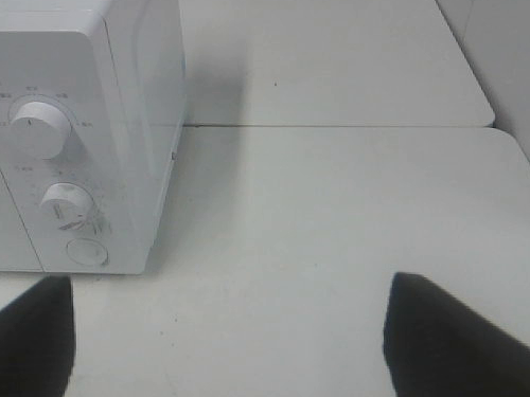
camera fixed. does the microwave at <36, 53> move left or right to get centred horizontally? right
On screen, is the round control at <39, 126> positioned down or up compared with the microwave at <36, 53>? down
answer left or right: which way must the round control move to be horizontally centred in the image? right
